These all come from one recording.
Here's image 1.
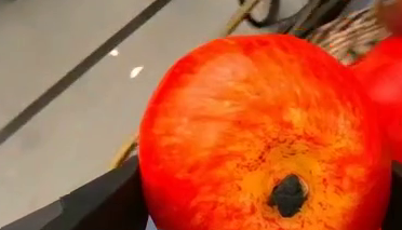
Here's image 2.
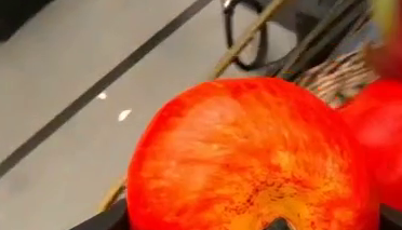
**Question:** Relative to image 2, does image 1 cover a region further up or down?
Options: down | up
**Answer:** down

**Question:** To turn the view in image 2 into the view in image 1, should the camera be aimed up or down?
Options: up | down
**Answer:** down

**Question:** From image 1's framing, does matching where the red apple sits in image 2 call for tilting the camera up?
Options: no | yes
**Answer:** yes

